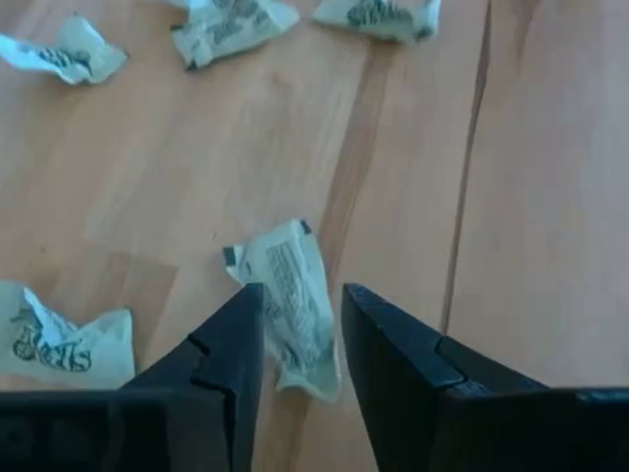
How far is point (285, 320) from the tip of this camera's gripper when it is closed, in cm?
2.4

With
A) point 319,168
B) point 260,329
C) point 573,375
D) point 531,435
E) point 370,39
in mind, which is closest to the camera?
point 531,435

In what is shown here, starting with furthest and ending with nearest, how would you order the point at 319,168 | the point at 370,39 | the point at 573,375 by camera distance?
the point at 370,39 → the point at 319,168 → the point at 573,375

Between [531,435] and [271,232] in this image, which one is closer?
[531,435]

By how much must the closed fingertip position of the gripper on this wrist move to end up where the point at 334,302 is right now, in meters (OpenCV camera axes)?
(0.007, 0.003, 0.027)

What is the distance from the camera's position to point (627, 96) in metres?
0.162

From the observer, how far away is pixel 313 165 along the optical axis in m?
0.157

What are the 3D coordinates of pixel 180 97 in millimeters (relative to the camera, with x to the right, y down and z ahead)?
(-57, -58, 174)

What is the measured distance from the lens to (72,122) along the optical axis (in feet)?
0.565

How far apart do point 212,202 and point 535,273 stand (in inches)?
4.26

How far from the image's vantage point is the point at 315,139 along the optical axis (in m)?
0.162

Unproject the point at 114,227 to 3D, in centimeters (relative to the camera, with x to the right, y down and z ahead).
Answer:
(-7.4, -0.3, 15.1)

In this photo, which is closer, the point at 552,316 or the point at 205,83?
the point at 552,316

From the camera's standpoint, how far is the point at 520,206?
147 mm

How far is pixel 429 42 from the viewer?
0.178 meters

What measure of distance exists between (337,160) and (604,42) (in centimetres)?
11.2

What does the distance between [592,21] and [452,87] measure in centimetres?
6.3

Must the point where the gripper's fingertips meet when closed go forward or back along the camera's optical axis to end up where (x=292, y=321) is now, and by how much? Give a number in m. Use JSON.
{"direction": "forward", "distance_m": 0.020}

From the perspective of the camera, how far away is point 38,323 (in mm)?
127

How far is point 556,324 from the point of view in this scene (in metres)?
0.131

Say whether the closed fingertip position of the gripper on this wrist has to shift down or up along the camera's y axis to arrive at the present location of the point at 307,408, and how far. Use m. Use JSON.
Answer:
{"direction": "down", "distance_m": 0.032}

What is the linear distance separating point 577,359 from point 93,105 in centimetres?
19.8

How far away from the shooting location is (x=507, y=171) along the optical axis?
6.00 inches

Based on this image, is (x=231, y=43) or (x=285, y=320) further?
(x=231, y=43)

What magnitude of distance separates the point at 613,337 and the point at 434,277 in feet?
0.166

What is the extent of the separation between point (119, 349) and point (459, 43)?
17.0 cm

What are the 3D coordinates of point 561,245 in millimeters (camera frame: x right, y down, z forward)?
(77, 3, 141)
